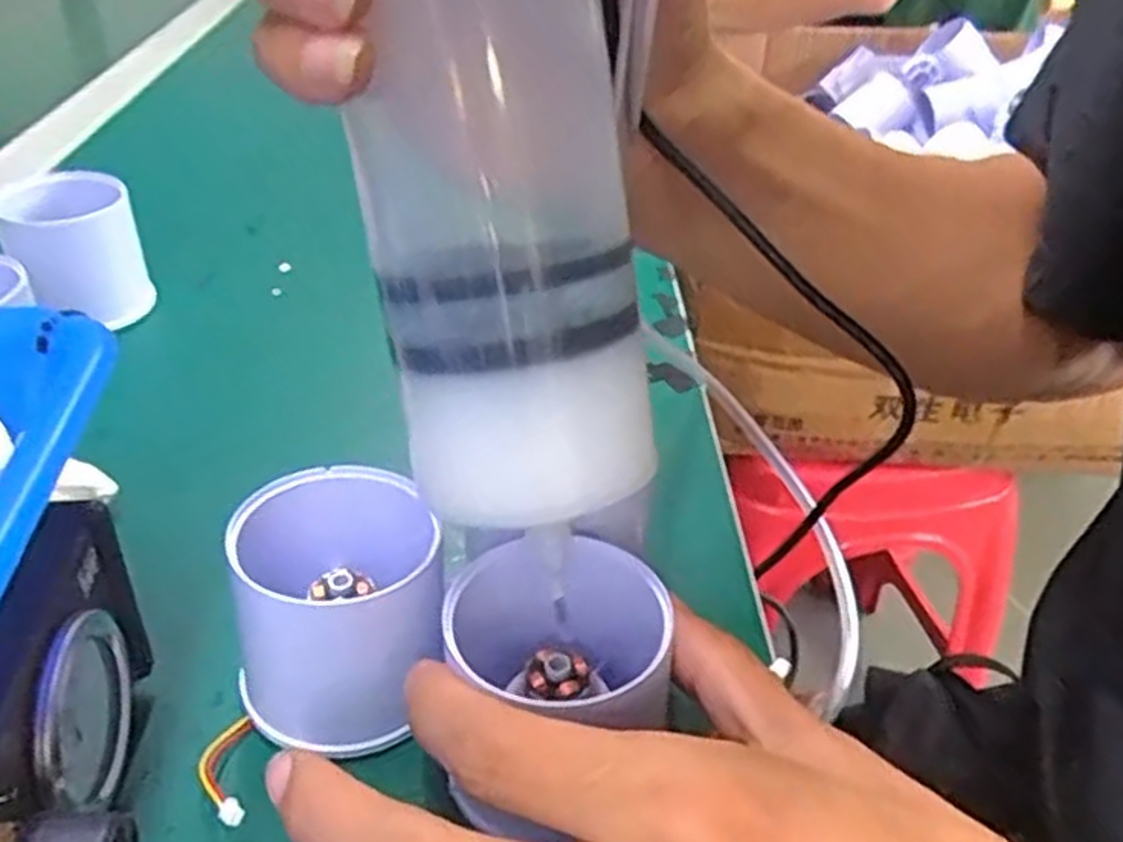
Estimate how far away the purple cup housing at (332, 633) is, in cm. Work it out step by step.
Edge pixels: (332, 465), (334, 759)
Real size: about 7.4 cm
Size in pixels = sqrt((334 - 332)^2 + (759 - 465)^2) = 294 px
Focal length: about 970 px
Depth = focal length * real size / size in pixels = 970 * 7.4 / 294 = 24.4 cm
